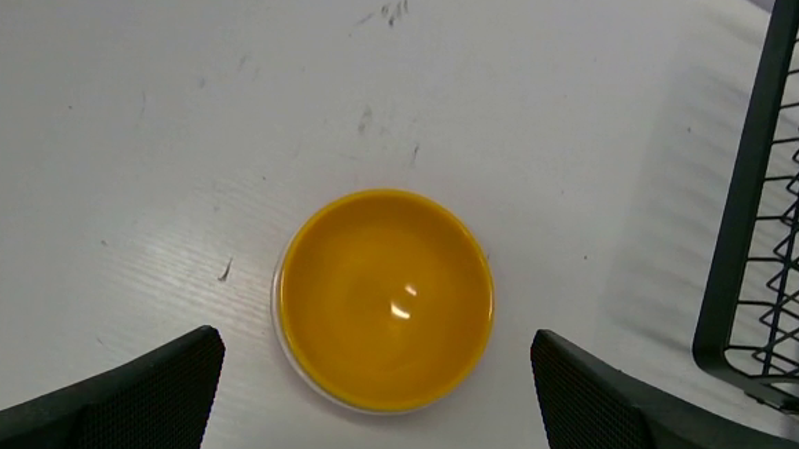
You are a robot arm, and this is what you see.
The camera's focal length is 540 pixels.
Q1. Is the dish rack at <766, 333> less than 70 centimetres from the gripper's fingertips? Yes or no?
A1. yes

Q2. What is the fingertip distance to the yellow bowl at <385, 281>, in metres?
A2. 0.149

